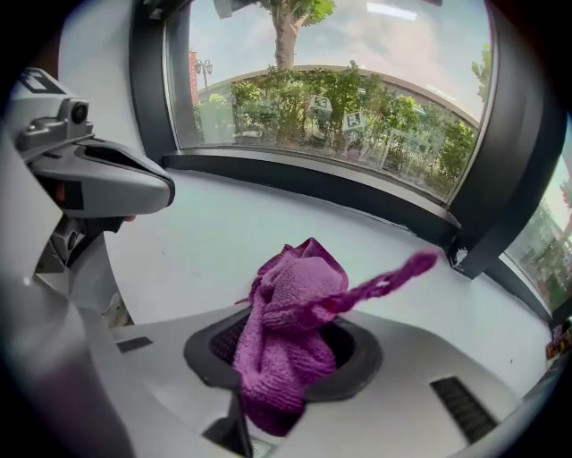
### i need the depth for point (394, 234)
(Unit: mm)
188 mm

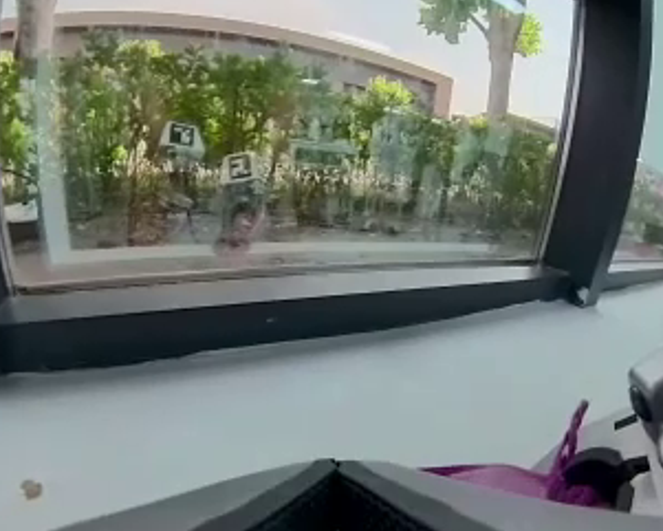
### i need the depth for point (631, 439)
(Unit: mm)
113 mm

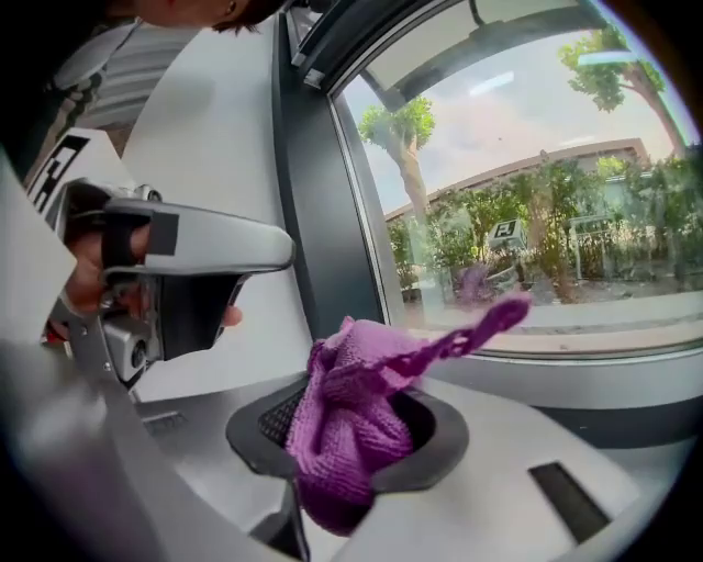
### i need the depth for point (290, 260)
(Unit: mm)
87 mm

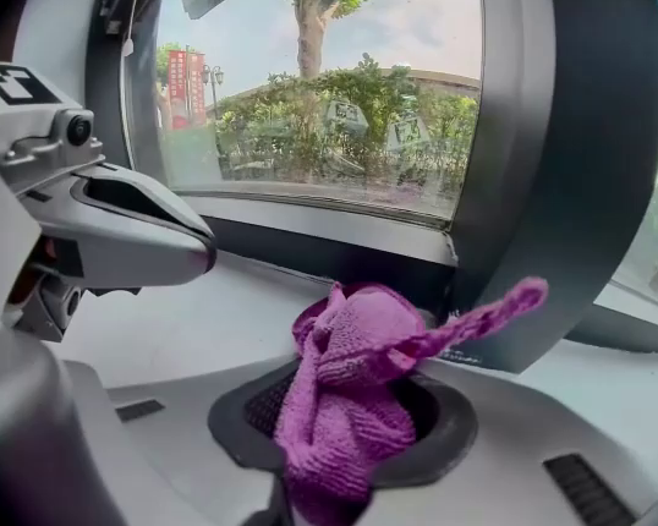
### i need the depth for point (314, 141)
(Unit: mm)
211 mm

